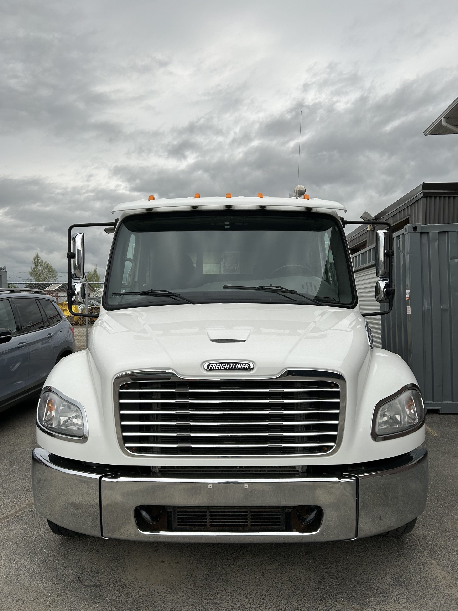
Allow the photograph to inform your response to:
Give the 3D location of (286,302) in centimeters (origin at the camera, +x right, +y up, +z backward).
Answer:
(41, 2, -336)

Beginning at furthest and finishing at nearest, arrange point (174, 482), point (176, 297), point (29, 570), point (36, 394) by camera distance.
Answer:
1. point (36, 394)
2. point (176, 297)
3. point (29, 570)
4. point (174, 482)

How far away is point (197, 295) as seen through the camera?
344 centimetres

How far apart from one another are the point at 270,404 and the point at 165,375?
0.57m

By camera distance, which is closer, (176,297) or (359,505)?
(359,505)

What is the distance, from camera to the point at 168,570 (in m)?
2.79

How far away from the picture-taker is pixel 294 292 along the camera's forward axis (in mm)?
3451

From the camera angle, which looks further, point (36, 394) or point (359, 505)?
point (36, 394)

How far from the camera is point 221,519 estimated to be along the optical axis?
8.02 ft

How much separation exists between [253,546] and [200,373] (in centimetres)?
137

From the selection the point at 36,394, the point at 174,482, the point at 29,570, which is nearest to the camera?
the point at 174,482

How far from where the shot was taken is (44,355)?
22.0 ft

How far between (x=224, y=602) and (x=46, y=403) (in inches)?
57.4

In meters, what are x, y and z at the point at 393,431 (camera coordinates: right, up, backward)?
(0.89, -0.68, -2.56)

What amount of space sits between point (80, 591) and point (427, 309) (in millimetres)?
5483

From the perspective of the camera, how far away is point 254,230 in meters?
3.67

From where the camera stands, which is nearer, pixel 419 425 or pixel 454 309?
pixel 419 425

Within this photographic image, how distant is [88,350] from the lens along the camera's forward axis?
3154 millimetres

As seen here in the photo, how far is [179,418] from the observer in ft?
8.14

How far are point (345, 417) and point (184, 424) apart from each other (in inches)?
32.8

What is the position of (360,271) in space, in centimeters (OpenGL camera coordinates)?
(285, 74, -1031)

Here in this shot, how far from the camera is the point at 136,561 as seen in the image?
2895 millimetres

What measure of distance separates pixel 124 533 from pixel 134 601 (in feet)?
1.40
